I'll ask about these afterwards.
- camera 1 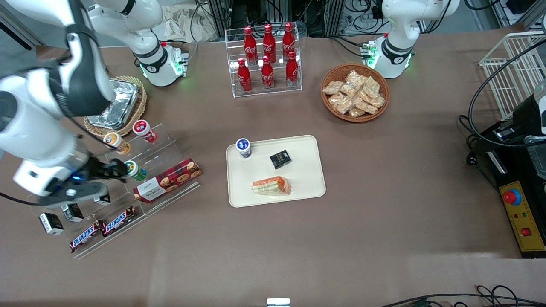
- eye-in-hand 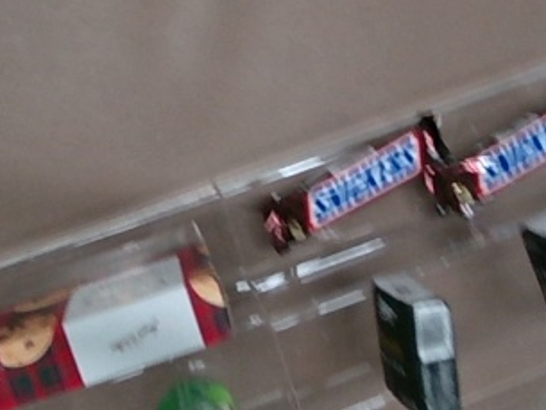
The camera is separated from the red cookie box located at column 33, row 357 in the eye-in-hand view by 390 millimetres.
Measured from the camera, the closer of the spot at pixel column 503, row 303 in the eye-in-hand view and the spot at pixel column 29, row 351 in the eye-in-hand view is the spot at pixel column 29, row 351 in the eye-in-hand view.
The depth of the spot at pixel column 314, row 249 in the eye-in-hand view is 516 millimetres.
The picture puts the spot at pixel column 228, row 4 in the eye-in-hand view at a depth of 487 millimetres.
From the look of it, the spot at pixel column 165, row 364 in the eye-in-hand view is 500 millimetres from the camera.
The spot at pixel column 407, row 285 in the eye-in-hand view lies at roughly 430 millimetres from the camera.
